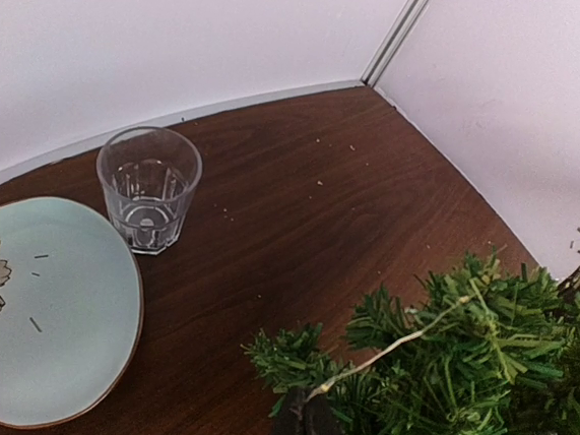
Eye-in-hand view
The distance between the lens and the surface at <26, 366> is nineteen centimetres.
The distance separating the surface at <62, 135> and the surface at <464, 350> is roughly forty-two centimetres.
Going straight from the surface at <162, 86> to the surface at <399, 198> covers thirty-six centimetres.
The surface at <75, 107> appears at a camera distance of thirty-two centimetres.
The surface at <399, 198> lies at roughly forty-eight centimetres from the camera.
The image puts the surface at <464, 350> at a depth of eight centimetres.
